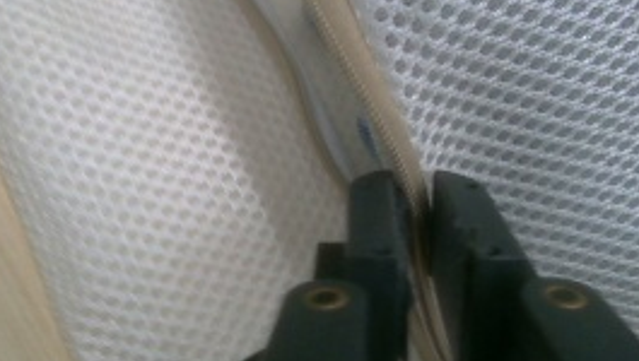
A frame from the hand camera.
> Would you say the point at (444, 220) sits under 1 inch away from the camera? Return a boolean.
false
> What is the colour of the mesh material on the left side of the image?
The mesh material on the left is white or off-white.
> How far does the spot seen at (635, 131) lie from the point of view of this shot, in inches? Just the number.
4.8
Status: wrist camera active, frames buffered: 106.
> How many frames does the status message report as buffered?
106 frames
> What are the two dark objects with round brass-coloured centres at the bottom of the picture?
They appear to be the fingers of a gripper.
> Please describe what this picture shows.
The picture is a close-up of a gripper closed around the beige edge of a pale mesh fabric item, with more mesh material on either side.
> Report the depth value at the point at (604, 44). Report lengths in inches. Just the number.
4.5
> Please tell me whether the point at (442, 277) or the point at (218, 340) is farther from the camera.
point at (218, 340)
